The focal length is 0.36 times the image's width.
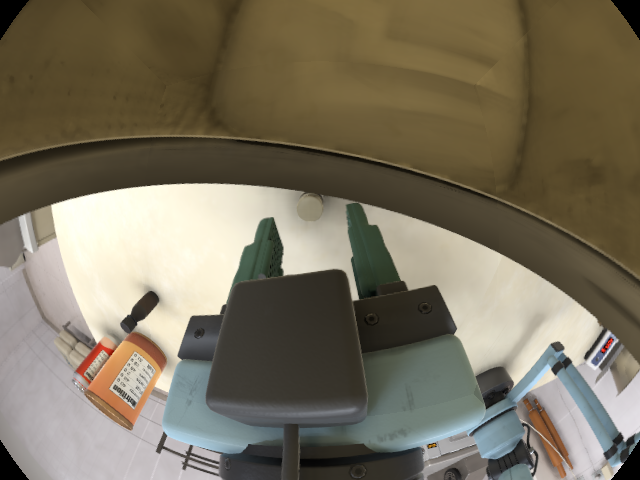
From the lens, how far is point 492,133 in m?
0.169

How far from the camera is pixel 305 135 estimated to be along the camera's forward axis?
179 millimetres

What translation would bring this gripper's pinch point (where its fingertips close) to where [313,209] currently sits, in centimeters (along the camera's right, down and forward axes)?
(0.0, -1.3, 0.8)

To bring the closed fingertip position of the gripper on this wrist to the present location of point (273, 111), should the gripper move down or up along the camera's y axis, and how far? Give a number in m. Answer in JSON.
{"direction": "up", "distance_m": 0.101}

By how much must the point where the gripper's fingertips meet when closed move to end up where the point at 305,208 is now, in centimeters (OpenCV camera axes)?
(-0.6, -1.4, 0.8)

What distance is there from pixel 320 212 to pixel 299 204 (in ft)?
0.054

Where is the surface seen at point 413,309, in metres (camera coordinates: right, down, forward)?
(0.030, 0.022, 0.066)

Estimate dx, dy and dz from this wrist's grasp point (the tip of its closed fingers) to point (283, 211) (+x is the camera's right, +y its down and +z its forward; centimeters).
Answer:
(-2.9, -1.8, 5.1)

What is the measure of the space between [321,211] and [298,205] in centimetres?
1.8

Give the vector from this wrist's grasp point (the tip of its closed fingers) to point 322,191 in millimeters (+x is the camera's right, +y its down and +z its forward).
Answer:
(5, 4, -137)

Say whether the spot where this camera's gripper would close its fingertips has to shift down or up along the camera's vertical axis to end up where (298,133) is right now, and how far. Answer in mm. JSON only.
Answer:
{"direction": "up", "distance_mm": 82}

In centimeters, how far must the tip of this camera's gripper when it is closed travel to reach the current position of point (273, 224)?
2.8

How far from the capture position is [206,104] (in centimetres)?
15.5

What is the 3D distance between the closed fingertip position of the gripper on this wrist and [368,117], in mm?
108

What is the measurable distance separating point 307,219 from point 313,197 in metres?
0.017

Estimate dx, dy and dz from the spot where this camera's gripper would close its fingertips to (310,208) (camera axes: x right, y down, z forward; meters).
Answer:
(-0.002, -0.014, 0.008)

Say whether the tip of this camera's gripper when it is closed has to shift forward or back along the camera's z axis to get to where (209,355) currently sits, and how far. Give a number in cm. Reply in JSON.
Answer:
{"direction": "back", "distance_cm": 9.5}

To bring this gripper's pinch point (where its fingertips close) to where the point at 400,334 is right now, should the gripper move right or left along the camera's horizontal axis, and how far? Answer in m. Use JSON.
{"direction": "right", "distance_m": 0.029}

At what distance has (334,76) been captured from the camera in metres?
0.159

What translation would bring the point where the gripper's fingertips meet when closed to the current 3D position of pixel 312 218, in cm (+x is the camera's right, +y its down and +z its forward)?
(-0.1, -0.7, 1.1)
